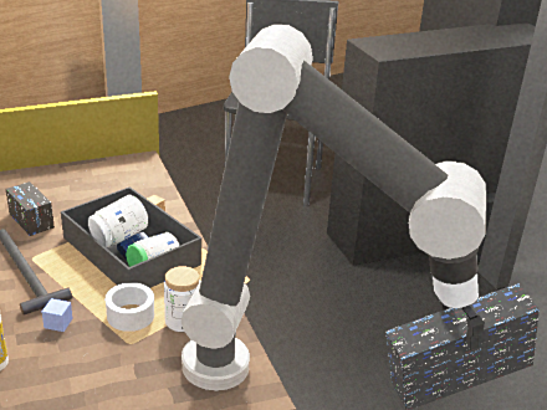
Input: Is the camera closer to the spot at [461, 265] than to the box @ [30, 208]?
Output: yes
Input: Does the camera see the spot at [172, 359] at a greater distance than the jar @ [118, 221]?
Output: no
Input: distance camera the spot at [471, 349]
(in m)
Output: around 1.22 metres
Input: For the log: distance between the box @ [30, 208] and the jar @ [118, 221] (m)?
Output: around 0.25 metres
